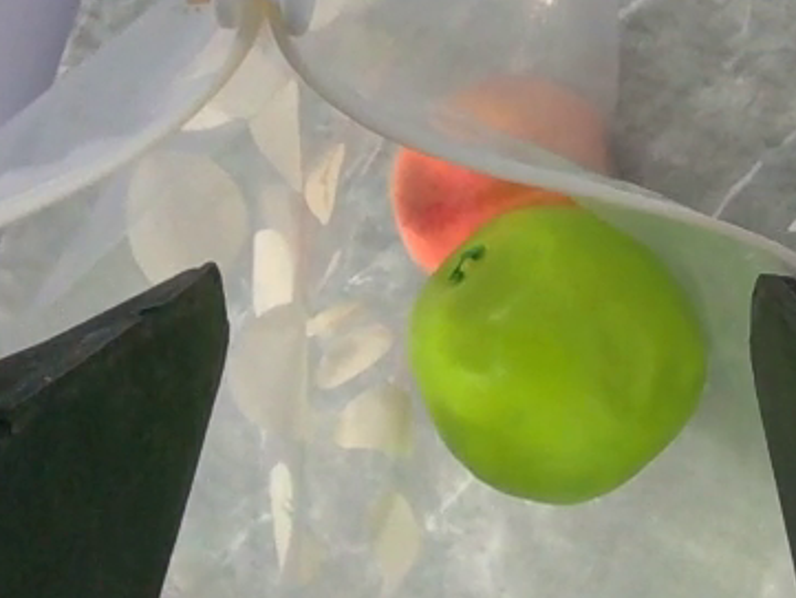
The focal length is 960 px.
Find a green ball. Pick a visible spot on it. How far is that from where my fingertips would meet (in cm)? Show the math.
Where the fingertips would meet: pixel (489, 295), depth ~ 14.9 cm
Green ball: pixel (556, 351), depth ~ 23.5 cm
Forward = object depth - fingertip depth = 23.5 - 14.9 = 8.6 cm
Right of the fingertips ~ 1.3 cm
Down from the fingertips ~ 2.5 cm
Straight-line distance = sqrt(forward**2 + right**2 + down**2) = sqrt(8.6**2 + 1.3**2 + 2.5**2) = 9.0 cm
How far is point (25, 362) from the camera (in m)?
0.103
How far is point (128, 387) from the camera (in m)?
0.112
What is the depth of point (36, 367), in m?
0.101
